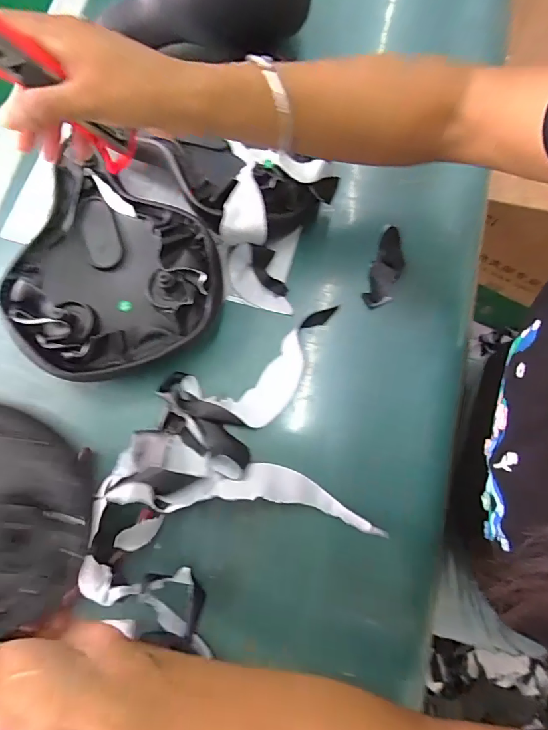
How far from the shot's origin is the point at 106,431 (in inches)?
15.86

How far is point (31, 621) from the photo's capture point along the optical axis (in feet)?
0.83

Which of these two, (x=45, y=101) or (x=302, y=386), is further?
(x=302, y=386)

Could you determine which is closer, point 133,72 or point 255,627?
point 133,72

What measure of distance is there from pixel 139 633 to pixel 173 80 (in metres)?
0.40

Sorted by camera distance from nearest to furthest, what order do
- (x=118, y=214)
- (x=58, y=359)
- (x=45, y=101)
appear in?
1. (x=45, y=101)
2. (x=58, y=359)
3. (x=118, y=214)

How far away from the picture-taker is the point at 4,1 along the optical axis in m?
0.62

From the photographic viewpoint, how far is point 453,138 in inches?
12.76

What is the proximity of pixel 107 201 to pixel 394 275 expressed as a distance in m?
0.28

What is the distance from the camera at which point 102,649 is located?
9.77 inches

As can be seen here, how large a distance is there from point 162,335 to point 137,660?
236 mm

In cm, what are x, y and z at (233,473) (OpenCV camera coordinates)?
(-3.5, 9.3, 36.9)

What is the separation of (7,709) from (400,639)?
285 mm

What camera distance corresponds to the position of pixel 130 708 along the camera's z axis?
0.22m

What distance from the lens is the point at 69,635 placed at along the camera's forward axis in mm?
260

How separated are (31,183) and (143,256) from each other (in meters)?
0.17

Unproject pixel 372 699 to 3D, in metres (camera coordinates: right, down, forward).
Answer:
(0.065, 0.220, 0.281)

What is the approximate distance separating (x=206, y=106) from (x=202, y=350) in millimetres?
210

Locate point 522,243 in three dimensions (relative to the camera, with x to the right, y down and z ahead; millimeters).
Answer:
(582, -286, 1001)

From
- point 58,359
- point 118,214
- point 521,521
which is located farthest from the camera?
point 118,214

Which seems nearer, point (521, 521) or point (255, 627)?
point (521, 521)

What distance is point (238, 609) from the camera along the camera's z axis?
14.28 inches

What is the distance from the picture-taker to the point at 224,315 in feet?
1.39
